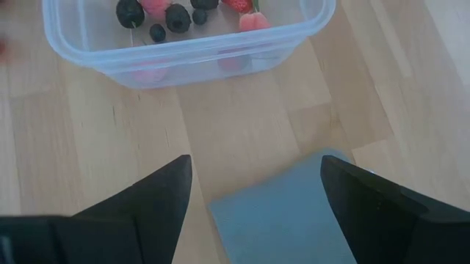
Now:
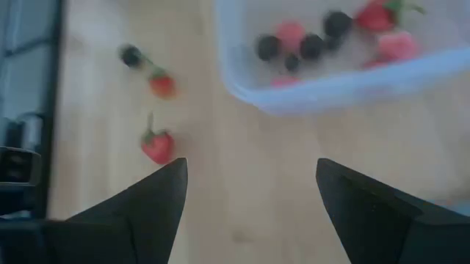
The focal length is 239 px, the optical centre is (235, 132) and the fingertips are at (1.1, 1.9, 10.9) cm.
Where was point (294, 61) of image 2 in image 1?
[160, 32]
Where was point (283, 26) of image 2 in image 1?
out of view
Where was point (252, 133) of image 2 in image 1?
[111, 108]
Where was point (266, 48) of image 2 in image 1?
[128, 13]
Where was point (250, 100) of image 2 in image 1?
[89, 64]
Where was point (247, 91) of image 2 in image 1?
[83, 53]
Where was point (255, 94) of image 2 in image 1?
[95, 57]
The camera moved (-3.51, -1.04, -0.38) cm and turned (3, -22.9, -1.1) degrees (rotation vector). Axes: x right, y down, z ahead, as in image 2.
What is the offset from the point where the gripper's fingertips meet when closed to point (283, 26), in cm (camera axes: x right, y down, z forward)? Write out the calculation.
Same point in image 1: out of view, so can't triangulate
Estimated depth ≈ 23.4 cm
Right of the camera = (x − centre x) × depth ÷ focal length = (283 − 235) × 23.4 ÷ 239 = 4.7 cm
Down from the camera = (y − centre y) × depth ÷ focal length = (26 − 132) × 23.4 ÷ 239 = -10.4 cm
From the fingertips = (right, down, depth) − fingertips = (4.7, -10.4, 23.4) − (1.1, 1.9, 10.9) = (3.6, -12.3, 12.5) cm
Between the fingers? no
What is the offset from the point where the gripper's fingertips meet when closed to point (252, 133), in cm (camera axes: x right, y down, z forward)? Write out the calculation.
Same point in image 1: (111, 108)
Lens distortion: small
Corrected for the turn = (111, 108) rotated by (-3, 22.9, 1.1) degrees = (217, 121)
Disparity in x = 217 − 252 = -35 px
Pixels from centre = 217 − 235 = -18 px
Depth = (focal length × move right − pixels from centre × move ahead) ÷ disparity = (239 × (-3.51) − (-18) × (-0.38)) ÷ (-35) = (-838.89 − 6.84) ÷ (-35) = -845.73 ÷ (-35) = 24.2 cm
Right of the camera = (x − centre x) × depth ÷ focal length = (252 − 235) × 24.2 ÷ 239 = 1.7 cm
Down from the camera = (y − centre y) × depth ÷ focal length = (133 − 132) × 24.2 ÷ 239 = 0.1 cm
From the fingertips = (right, down, depth) − fingertips = (1.7, 0.1, 24.2) − (1.1, 1.9, 10.9) = (0.6, -1.8, 13.3) cm
Between the fingers? no
